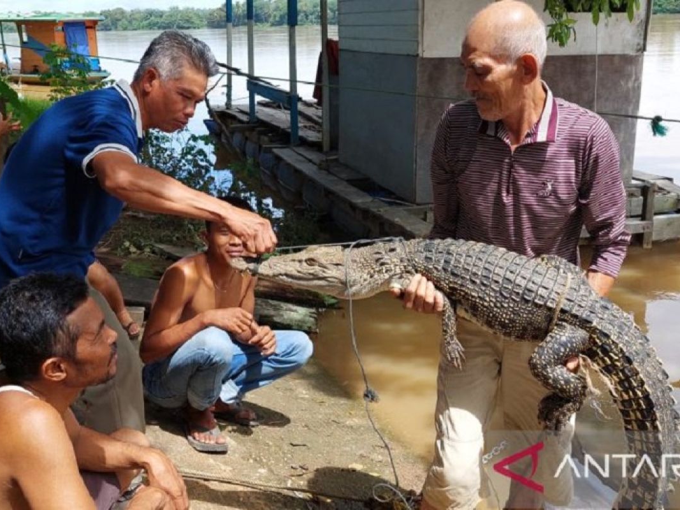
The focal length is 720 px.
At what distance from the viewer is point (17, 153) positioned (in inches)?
99.7

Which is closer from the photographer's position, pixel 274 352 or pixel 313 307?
pixel 274 352

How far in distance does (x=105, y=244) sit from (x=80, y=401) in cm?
424

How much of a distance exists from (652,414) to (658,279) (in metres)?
5.50

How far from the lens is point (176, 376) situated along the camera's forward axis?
135 inches

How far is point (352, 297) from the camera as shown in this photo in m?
3.03

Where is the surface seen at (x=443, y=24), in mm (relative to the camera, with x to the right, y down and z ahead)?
(1010, -2240, 6973)

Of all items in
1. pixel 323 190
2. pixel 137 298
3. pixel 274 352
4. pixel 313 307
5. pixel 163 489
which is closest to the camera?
pixel 163 489

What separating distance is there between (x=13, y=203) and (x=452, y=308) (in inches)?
64.9

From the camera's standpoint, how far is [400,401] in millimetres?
5034

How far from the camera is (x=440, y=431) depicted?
2.74m

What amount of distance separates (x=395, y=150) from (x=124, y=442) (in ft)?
19.1

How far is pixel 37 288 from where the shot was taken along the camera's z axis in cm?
202

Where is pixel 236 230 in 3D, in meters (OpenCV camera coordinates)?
(-0.33, -0.08, 2.30)

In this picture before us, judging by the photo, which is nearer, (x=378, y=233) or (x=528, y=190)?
(x=528, y=190)

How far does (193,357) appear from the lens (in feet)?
11.0

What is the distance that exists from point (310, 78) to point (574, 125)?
18.6 metres

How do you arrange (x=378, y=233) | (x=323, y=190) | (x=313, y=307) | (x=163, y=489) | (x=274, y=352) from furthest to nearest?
(x=323, y=190), (x=378, y=233), (x=313, y=307), (x=274, y=352), (x=163, y=489)

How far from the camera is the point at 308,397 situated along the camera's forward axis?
15.3 ft

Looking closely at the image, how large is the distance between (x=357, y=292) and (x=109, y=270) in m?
3.51

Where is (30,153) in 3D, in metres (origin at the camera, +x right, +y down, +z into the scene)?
(-1.07, -0.35, 2.50)

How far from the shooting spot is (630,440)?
267 centimetres
